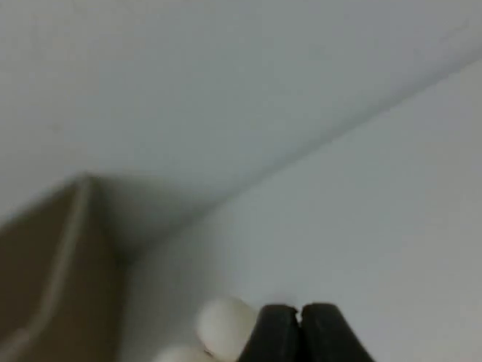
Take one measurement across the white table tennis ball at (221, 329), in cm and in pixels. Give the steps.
True size ~ 3.8 cm
Opposite edges: (210, 352), (238, 298)
Size in the image = sqrt((238 - 210)**2 + (352 - 298)**2) = 61 px
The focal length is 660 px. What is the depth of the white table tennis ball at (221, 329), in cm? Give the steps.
Distance = focal length * true size / size in the image = 660 * 3.8 / 61 = 41.1 cm
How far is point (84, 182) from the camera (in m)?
0.583
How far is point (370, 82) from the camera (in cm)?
58.9
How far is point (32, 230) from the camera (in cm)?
59.3
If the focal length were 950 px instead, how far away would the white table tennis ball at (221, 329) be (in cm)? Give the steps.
Distance = focal length * true size / size in the image = 950 * 3.8 / 61 = 59.2 cm
